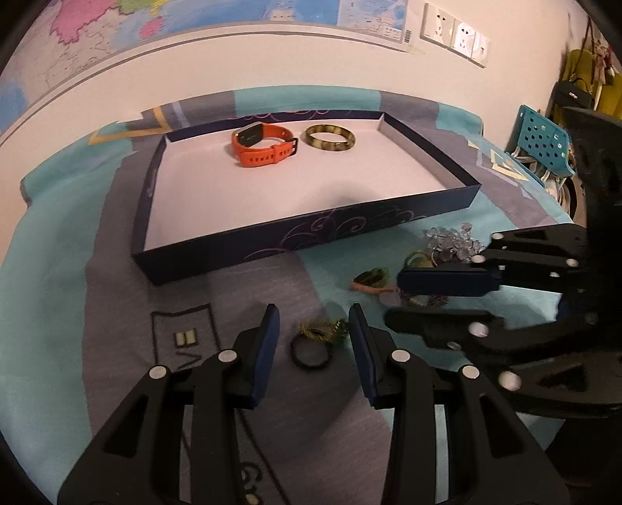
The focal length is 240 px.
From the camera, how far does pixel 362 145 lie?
0.270 metres

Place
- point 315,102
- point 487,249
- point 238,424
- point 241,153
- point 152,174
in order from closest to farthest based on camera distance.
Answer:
1. point 238,424
2. point 487,249
3. point 152,174
4. point 241,153
5. point 315,102

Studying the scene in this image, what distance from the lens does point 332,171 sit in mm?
221

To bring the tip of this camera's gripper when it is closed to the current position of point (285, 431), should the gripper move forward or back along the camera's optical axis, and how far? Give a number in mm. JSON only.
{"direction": "back", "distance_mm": 42}

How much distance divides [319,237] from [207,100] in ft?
0.920

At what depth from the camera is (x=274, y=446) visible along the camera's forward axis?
0.083 meters

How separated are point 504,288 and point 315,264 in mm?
161

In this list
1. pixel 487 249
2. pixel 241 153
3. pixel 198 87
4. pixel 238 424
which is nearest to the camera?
pixel 238 424

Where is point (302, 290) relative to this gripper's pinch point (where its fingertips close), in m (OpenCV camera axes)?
(-0.006, -0.011, 0.010)

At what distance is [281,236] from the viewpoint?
0.463 ft

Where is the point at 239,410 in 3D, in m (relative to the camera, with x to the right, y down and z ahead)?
(-0.035, 0.077, 0.092)

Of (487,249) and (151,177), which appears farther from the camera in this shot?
(151,177)

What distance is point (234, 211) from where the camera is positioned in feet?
0.573

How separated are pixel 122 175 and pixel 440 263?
32.8 cm

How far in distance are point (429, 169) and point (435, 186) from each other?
0.112 feet

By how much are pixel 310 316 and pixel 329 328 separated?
1.3 centimetres

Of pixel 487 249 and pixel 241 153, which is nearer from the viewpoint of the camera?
pixel 487 249

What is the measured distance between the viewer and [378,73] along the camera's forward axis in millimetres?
332

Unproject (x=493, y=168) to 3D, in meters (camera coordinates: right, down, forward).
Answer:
(0.305, -0.140, 0.302)

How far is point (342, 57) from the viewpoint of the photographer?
29.4 centimetres

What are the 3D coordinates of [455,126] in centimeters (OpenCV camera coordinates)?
(34.8, -30.5, 44.9)

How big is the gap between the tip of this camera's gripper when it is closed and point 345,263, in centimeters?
4.2

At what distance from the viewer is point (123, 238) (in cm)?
14.9

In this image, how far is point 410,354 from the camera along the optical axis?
0.075 metres

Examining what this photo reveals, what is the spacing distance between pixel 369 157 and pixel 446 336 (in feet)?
0.716

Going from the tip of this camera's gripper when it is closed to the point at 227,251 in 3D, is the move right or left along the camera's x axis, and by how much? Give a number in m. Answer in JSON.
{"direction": "left", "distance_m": 0.049}

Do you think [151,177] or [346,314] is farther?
[151,177]
